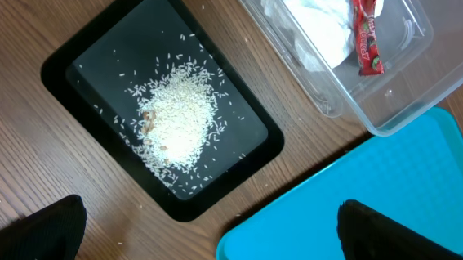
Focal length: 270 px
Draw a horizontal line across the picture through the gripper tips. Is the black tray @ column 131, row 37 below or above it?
The black tray @ column 131, row 37 appears above the gripper tips in the picture.
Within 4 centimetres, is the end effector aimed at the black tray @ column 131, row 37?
nope
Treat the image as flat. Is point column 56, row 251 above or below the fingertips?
Point column 56, row 251 appears below the fingertips in the image.
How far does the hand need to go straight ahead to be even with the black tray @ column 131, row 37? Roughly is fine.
Close to 11 inches.
